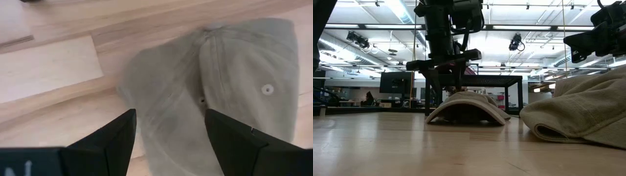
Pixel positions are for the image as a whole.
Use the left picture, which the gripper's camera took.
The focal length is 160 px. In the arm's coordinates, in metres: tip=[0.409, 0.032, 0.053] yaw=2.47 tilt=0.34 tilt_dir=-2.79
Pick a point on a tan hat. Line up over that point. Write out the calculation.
Tan hat: pixel (214, 97)
Going straight down, the gripper lands at: (169, 114)
Offset right in the picture ≈ 0.041 m
Offset up in the picture ≈ 0.011 m
Picture right, in the arm's axes = (cos(yaw), sin(yaw)) = (cos(2.47), sin(2.47)) = (-0.783, 0.622)
Picture up, in the arm's axes = (-sin(yaw), cos(yaw)) = (-0.622, -0.783)
Move = offset right · picture right + offset up · picture up = 0.041 · (-0.783, 0.622) + 0.011 · (-0.622, -0.783) = (-0.039, 0.017) m
Goal = tip + move = (0.409, 0.032) + (-0.039, 0.017) = (0.370, 0.049) m
Length of the move = √((-0.039)² + 0.017²) = 0.043 m
Lined up before moving (within 0.02 m)? 0.043 ≥ 0.02, so no
